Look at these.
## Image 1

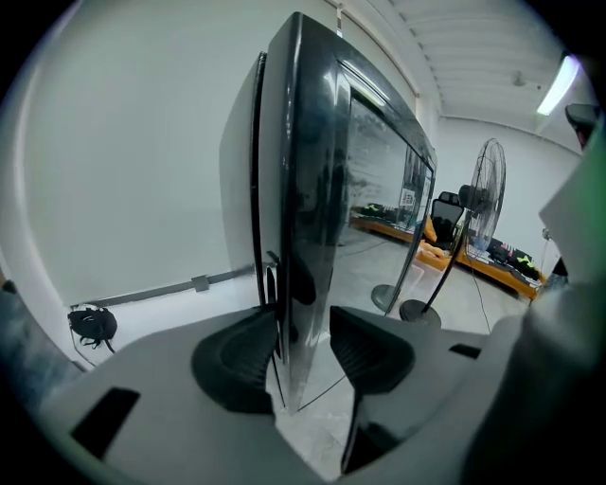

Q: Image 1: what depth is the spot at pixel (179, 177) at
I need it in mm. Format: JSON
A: {"result_mm": 421}
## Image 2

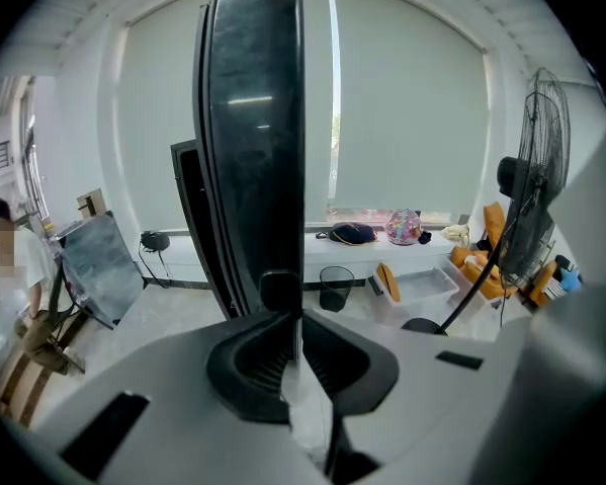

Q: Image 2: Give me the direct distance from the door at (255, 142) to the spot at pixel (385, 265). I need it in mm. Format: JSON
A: {"result_mm": 1179}
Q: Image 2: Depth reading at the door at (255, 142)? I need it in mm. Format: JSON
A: {"result_mm": 72}
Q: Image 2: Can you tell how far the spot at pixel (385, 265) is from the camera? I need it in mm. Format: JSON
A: {"result_mm": 1039}
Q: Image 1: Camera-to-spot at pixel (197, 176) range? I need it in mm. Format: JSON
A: {"result_mm": 465}
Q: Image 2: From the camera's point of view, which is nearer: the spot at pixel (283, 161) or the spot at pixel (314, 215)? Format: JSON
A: {"result": "spot at pixel (283, 161)"}
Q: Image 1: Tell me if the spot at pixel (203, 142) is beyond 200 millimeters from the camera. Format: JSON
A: {"result": true}
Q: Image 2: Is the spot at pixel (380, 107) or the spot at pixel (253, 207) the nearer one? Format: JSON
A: {"result": "spot at pixel (253, 207)"}
